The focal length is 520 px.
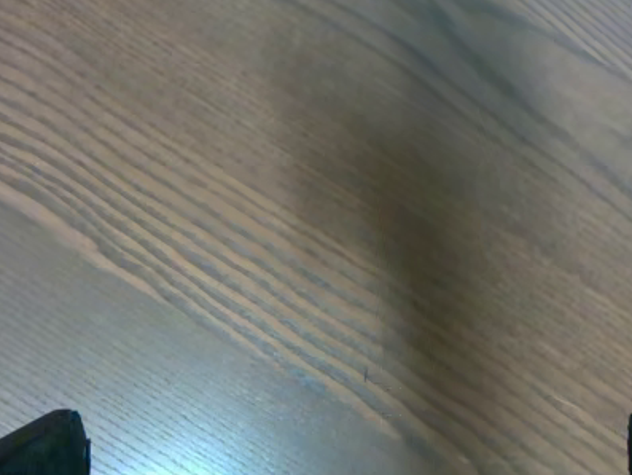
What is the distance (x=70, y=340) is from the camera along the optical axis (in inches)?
11.38

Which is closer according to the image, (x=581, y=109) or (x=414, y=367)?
(x=414, y=367)

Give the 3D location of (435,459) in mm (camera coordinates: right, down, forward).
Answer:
(69, 129, 290)

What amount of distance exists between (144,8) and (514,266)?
27.5cm

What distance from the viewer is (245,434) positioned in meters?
0.286

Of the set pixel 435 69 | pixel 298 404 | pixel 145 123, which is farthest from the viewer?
pixel 435 69

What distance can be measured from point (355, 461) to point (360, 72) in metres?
0.234

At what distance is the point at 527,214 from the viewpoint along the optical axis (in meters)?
0.321

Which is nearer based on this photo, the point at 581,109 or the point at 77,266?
the point at 77,266

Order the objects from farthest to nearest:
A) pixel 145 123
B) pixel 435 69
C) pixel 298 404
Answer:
pixel 435 69, pixel 145 123, pixel 298 404

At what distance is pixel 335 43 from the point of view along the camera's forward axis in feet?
1.086

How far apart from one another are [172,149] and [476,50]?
0.205 metres

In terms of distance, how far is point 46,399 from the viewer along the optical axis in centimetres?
28.3

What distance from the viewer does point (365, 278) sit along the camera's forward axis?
0.306 metres

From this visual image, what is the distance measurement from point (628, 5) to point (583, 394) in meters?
0.281

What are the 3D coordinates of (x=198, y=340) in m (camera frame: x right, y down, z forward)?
(-0.064, 0.057, 0.293)

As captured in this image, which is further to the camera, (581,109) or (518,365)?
(581,109)

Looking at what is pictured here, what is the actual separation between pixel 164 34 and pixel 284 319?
7.25 inches

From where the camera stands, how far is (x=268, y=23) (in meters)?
0.330

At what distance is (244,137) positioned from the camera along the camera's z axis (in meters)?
0.316

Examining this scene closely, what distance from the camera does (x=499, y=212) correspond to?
320mm

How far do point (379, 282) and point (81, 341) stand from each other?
165 millimetres

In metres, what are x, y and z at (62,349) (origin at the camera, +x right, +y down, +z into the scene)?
(-0.132, 0.060, 0.288)
